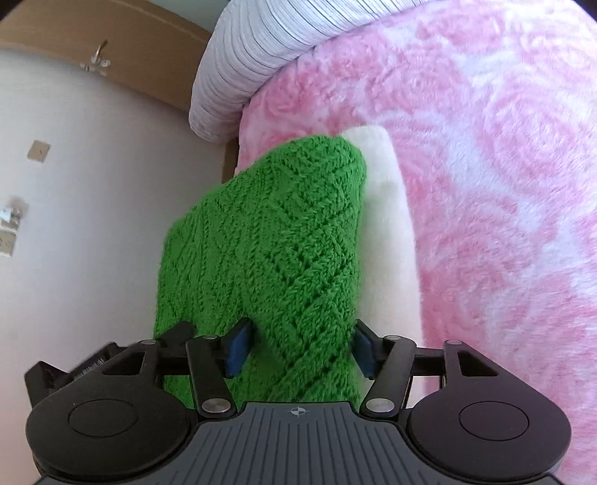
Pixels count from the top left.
Input: Which is nearer to the camera, would you say: the surface at [527, 227] or the surface at [352, 59]?
(A) the surface at [352, 59]
(B) the surface at [527, 227]
Output: B
Input: Is the cream cloth at pixel [388, 239] at less than 50 centimetres from the camera?
(A) No
(B) Yes
Output: B
Input: What's the distance between the surface at [294, 151] and the cream cloth at pixel [388, 239]?
(A) 9.8 centimetres
(B) 5.2 centimetres
Output: A
Input: The surface at [294, 151] — depth?
(A) 5.7 centimetres
(B) 17.4 centimetres
(C) 10.0 centimetres
Output: B
Input: I wonder if the surface at [437, 174] is further away from the camera than the surface at [169, 154].
(A) No
(B) Yes
Output: A
Input: What's the z-distance of the surface at [516, 227] from the camera?
(A) 35.1 centimetres
(B) 71.2 centimetres
(C) 17.3 centimetres
(D) 144.7 centimetres
Output: C
